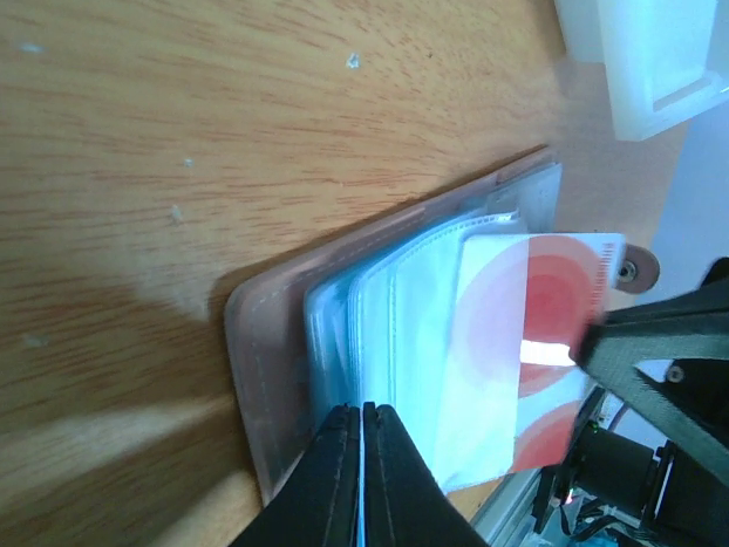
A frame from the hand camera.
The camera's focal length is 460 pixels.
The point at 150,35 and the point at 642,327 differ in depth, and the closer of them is the point at 150,35.
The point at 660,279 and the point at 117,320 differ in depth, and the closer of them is the point at 117,320.
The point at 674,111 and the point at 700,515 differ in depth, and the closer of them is the point at 674,111.
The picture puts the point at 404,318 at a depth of 11 cm.
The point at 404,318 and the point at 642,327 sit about 8 cm from each other.
